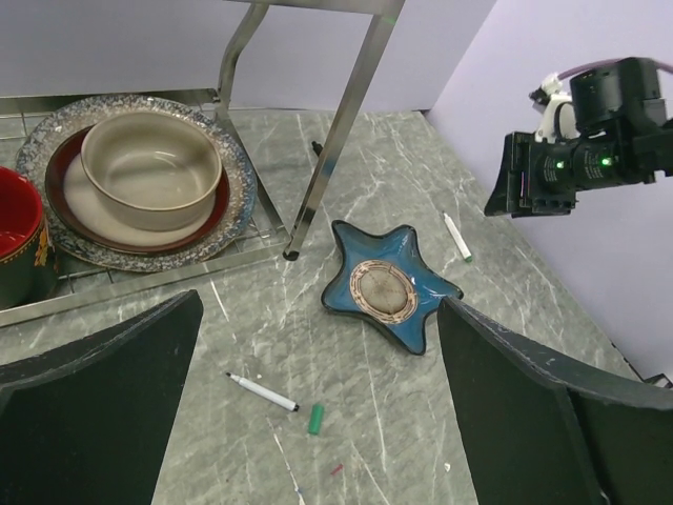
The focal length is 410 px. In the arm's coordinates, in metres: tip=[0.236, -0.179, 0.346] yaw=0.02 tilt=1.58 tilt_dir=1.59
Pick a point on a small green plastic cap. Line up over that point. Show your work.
Small green plastic cap: at (319, 410)
Spot straight below the gripper: (208, 484)
Error right in the image: about 0.106 m
Error up in the image: about 0.082 m
Image right, in the arm's axes = (cos(yaw), sin(yaw)) = (cos(0.02), sin(0.02)) = (1.000, 0.020)
Image up, in the arm's axes = (-sin(yaw), cos(yaw)) = (-0.020, 1.000)
Move = error right * image right + error up * image up = 0.106 * (1.000, 0.020) + 0.082 * (-0.020, 1.000) = (0.104, 0.084) m
Goal = tip + move = (0.236, -0.179) + (0.104, 0.084) = (0.340, -0.095) m
Length of the move = sqrt(0.104^2 + 0.084^2) = 0.134 m
Lined up already (within 0.02 m)? 0.134 >= 0.02, so no
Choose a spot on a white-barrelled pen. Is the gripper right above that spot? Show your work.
White-barrelled pen: at (242, 381)
Spot straight below the gripper: (208, 484)
Error right in the image: about 0.016 m
Error up in the image: about 0.102 m
Image right, in the arm's axes = (cos(yaw), sin(yaw)) = (cos(0.02), sin(0.02)) = (1.000, 0.020)
Image up, in the arm's axes = (-sin(yaw), cos(yaw)) = (-0.020, 1.000)
Move = error right * image right + error up * image up = 0.016 * (1.000, 0.020) + 0.102 * (-0.020, 1.000) = (0.014, 0.102) m
Goal = tip + move = (0.236, -0.179) + (0.014, 0.102) = (0.250, -0.077) m
Length of the move = sqrt(0.014^2 + 0.102^2) = 0.103 m
Lined up (within 0.02 m)? 0.103 >= 0.02, so no
